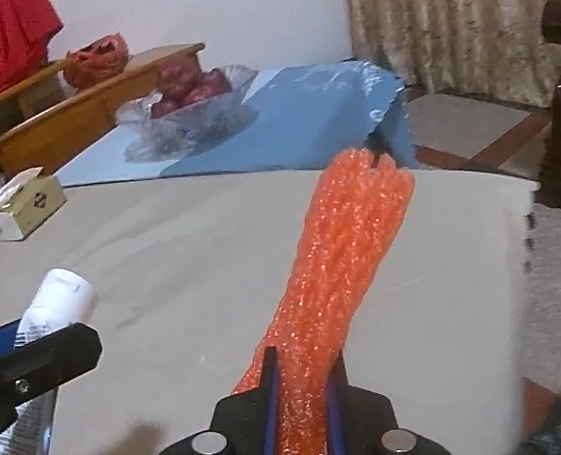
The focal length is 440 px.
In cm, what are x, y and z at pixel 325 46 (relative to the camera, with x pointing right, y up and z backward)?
(25.3, 105.5, -238.3)

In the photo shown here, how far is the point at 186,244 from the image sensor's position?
48.2cm

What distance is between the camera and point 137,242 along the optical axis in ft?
1.69

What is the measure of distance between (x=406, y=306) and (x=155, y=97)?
68.2 centimetres

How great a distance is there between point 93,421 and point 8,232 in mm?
461

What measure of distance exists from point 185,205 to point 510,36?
192.3 centimetres

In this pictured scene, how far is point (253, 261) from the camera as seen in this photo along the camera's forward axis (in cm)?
42.5

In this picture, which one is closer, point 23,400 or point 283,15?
point 23,400

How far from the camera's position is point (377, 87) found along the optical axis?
0.97 metres

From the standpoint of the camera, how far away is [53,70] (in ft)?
4.05

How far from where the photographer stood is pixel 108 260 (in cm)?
49.7

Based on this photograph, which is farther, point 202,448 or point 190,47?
point 190,47

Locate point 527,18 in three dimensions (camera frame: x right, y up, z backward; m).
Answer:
(1.131, 0.993, -1.626)

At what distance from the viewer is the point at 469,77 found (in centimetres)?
204.3

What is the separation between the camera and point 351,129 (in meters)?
0.83

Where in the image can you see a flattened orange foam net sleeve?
(322, 331)

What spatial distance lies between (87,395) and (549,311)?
3.123 ft

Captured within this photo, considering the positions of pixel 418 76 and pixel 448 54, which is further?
pixel 418 76
